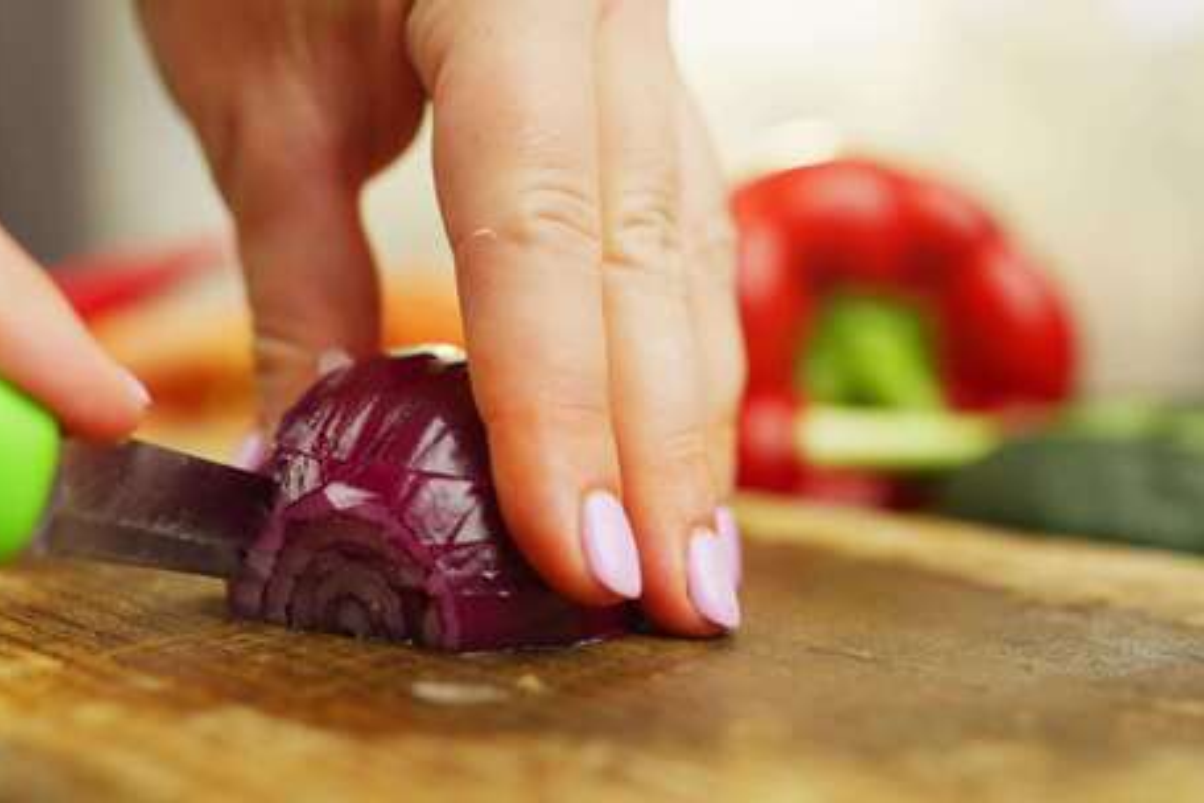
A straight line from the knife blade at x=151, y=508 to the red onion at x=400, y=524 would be 42 mm long.
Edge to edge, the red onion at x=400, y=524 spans 59 mm.
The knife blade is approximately 20 mm in width.
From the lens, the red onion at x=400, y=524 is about 433 mm away.
